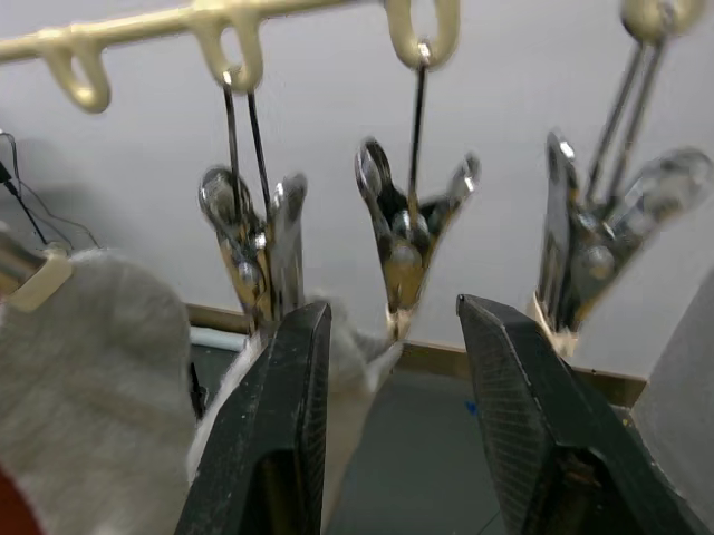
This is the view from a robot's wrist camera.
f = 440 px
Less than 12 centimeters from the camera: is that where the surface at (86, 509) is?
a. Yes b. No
b. No
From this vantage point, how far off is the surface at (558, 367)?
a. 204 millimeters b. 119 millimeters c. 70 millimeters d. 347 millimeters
c. 70 millimeters
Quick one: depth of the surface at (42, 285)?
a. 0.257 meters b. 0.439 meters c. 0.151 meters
c. 0.151 meters
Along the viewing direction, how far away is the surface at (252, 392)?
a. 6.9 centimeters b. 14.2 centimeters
a. 6.9 centimeters
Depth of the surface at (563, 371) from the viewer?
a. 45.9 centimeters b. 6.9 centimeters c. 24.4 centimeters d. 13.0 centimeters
b. 6.9 centimeters
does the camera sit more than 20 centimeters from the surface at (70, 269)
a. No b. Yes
a. No
